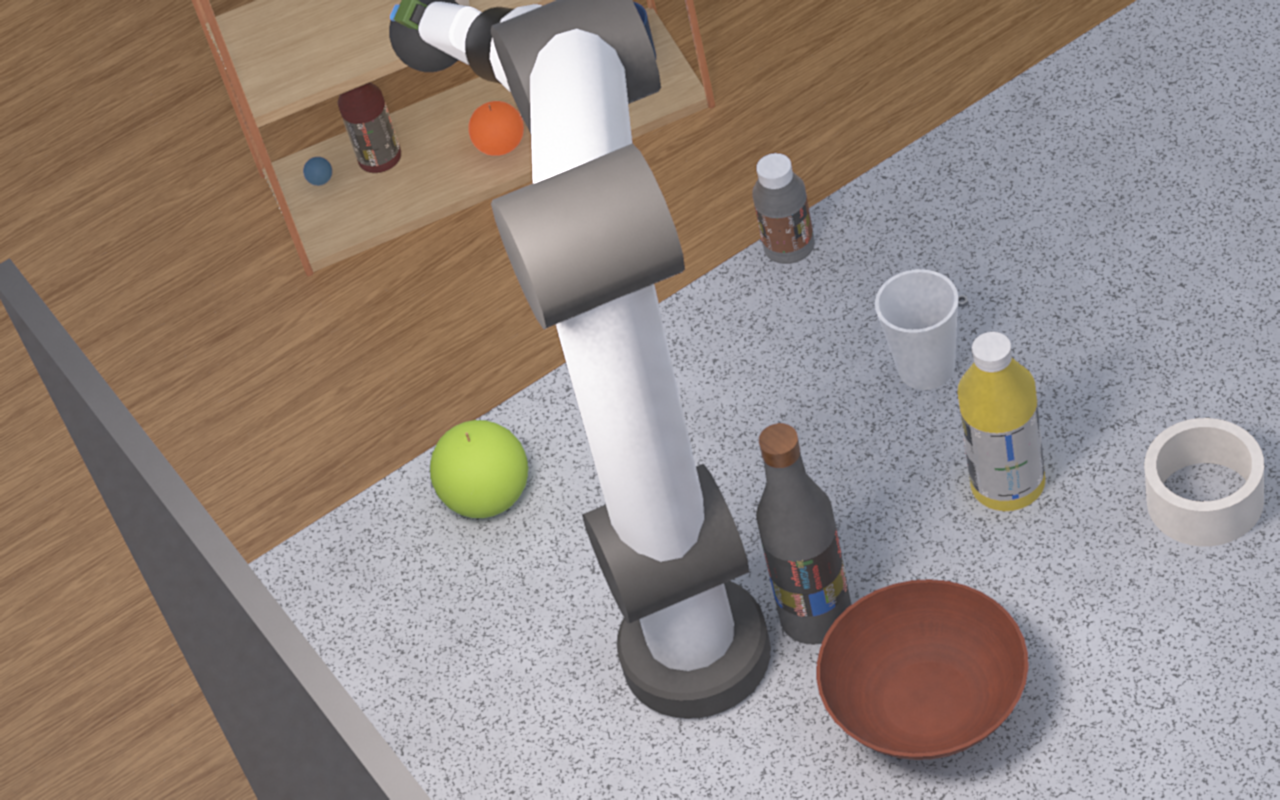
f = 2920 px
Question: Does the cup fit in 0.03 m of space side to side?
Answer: Nope

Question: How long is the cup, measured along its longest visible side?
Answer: 0.1 m

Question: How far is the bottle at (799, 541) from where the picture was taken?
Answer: 2.2 m

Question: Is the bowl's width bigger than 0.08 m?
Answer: Yep

